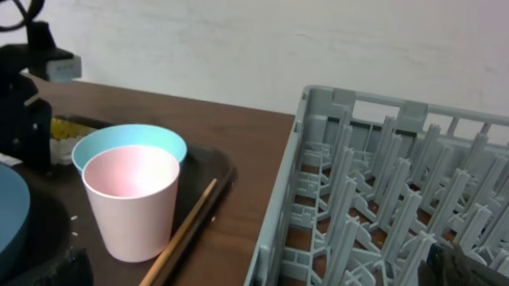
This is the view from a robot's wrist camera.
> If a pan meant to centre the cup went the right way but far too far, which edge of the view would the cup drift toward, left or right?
right
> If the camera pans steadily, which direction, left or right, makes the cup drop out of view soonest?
right
